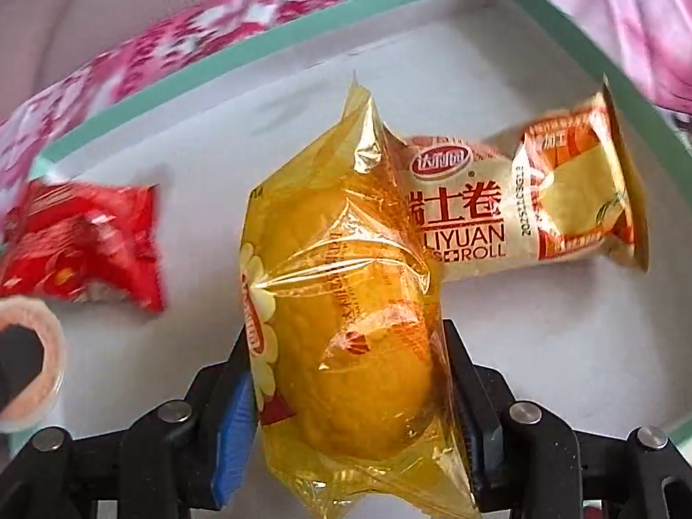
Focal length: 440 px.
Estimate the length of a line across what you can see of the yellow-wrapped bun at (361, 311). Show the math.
Actual size ≈ 4.8 cm
Endpoints: (246, 330), (439, 299)
Size in the image = √((439 − 246)² + (330 − 299)²) = 195 px
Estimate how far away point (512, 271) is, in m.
0.150
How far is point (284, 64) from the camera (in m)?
0.228
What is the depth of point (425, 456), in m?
0.092
